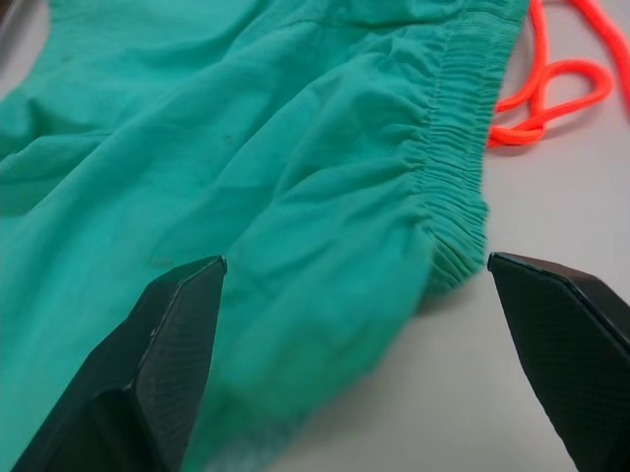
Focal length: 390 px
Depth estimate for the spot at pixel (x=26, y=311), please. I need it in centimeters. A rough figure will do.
14 cm
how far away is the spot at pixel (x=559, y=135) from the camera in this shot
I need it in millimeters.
143 mm
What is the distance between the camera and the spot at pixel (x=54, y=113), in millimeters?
181 mm
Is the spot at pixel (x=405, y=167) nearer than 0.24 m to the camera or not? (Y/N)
Y
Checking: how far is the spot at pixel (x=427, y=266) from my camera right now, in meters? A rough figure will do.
0.10 m
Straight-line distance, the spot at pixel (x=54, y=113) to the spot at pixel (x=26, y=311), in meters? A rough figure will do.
0.09 m
